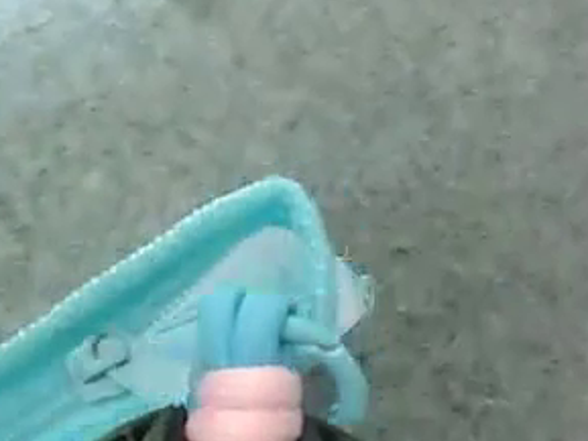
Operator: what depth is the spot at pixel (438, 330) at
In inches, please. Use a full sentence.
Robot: From the lens, the spot at pixel (438, 330) is about 14.6 inches away.
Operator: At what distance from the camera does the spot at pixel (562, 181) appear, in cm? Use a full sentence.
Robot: The spot at pixel (562, 181) has a depth from the camera of 41.4 centimetres.
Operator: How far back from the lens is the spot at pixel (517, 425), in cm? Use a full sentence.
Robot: The spot at pixel (517, 425) is at a depth of 36.3 centimetres.
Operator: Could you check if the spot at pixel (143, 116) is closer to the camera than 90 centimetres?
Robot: yes
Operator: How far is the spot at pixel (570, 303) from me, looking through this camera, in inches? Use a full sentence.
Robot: The distance from the camera to the spot at pixel (570, 303) is 15.4 inches.
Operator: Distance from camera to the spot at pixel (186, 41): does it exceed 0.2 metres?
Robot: yes
